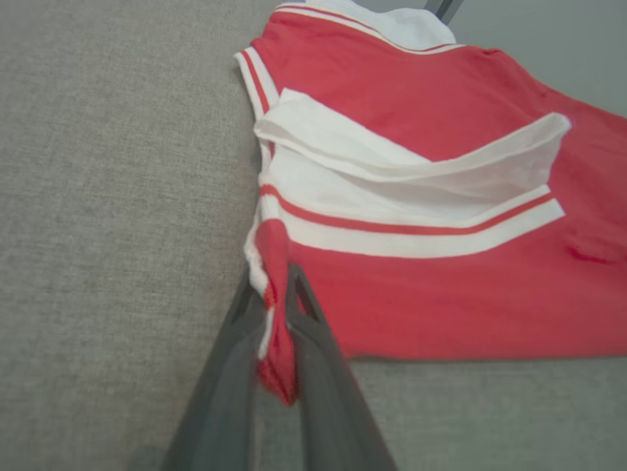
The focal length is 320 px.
Query: What depth does the camera see pixel [398, 40] at? Tell me briefly.
Result: That's 256 millimetres.
Query: Tell me: pixel [437, 118] or pixel [265, 171], which is nearer the camera? Tell me briefly.
Result: Pixel [265, 171] is nearer.
Query: how far away is pixel [41, 147] from the camera in this shot
Tell me briefly.
Result: The depth is 117 millimetres.
Query: Please verify whether the lens is less than 300 millimetres from pixel [367, 353].
Result: yep
Query: Estimate how far pixel [265, 171] lies from pixel [398, 40] in the physical scene. Tell me briefly.
Result: It comes to 191 millimetres.
Query: Figure out whether pixel [610, 194] or pixel [595, 305] is nearer the camera. Tell me briefly.
Result: Should be pixel [595, 305].
